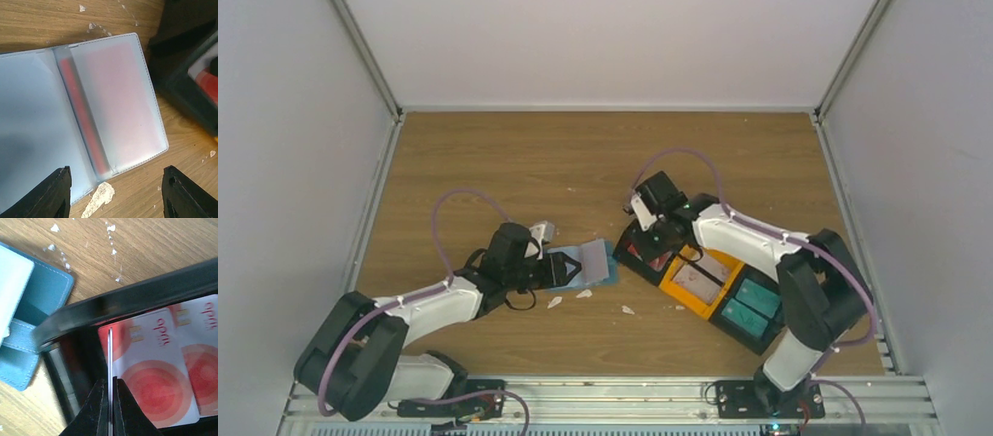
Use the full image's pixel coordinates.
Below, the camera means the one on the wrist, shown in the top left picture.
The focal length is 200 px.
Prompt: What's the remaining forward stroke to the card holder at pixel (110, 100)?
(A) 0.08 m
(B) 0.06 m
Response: (B)

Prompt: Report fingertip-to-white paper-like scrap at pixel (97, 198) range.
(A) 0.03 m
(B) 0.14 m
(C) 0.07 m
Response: (C)

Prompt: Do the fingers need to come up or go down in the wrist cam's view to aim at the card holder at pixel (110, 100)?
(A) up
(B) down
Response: (A)

